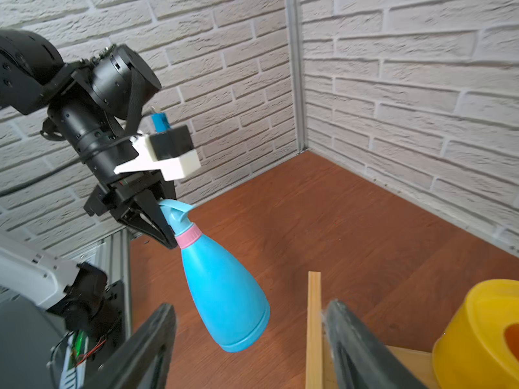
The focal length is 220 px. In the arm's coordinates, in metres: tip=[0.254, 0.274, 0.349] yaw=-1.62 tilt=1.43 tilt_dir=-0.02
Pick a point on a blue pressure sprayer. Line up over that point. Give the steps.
Blue pressure sprayer: at (225, 290)
Going straight down, the gripper lands: below the picture
Offset right in the picture: about -0.060 m
Offset up in the picture: about 0.101 m
Picture right, in the arm's axes = (cos(yaw), sin(yaw)) = (cos(-1.62), sin(-1.62)) = (-0.049, -0.999)
Picture up, in the arm's axes = (-sin(yaw), cos(yaw)) = (0.999, -0.049)
Move = offset right * picture right + offset up * picture up = -0.060 * (-0.049, -0.999) + 0.101 * (0.999, -0.049) = (0.104, 0.055) m
New position = tip + move = (0.254, 0.274) + (0.104, 0.055) = (0.358, 0.329) m
Distance to move = sqrt(0.104^2 + 0.055^2) = 0.118 m
Lined up before the move (within 0.02 m)? 0.118 >= 0.02, so no
